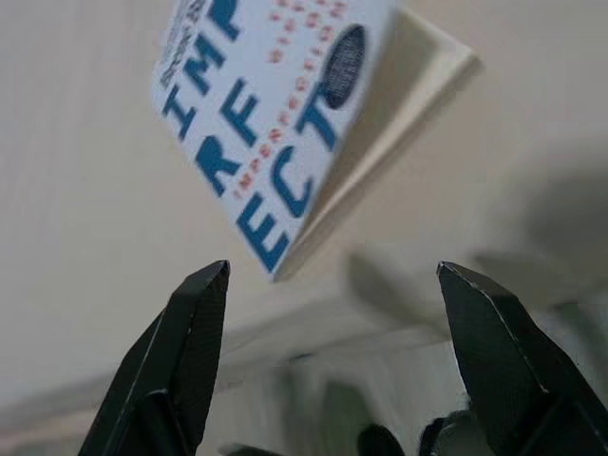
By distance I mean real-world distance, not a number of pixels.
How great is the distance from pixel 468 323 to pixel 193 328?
0.212 ft

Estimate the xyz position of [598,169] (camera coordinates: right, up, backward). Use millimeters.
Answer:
(92, 17, -118)

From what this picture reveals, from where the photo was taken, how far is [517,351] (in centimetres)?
7.4

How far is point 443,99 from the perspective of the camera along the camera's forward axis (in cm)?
14.3

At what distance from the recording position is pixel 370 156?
15.2cm

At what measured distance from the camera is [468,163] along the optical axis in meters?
0.136

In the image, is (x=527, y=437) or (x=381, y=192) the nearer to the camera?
(x=527, y=437)

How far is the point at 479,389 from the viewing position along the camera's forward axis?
0.087 m

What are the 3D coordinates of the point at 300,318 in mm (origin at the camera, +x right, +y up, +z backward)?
(-1, -43, -176)

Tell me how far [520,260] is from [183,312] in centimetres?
11.6

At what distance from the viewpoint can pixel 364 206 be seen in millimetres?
152

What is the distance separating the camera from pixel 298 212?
0.162 m

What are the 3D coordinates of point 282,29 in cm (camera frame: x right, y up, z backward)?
(-0.9, 8.5, -16.6)

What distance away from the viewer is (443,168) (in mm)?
140

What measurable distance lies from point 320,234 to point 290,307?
1.49 inches

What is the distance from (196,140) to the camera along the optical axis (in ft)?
0.651

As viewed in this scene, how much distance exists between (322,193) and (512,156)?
0.070m

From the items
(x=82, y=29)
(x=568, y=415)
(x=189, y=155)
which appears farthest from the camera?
(x=82, y=29)

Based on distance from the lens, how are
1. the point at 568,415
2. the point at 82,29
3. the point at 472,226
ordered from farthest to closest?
the point at 82,29
the point at 472,226
the point at 568,415

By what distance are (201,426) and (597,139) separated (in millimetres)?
138

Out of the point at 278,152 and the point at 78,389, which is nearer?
the point at 278,152

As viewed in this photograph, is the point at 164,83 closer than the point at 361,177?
No

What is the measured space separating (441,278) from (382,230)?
0.141 feet
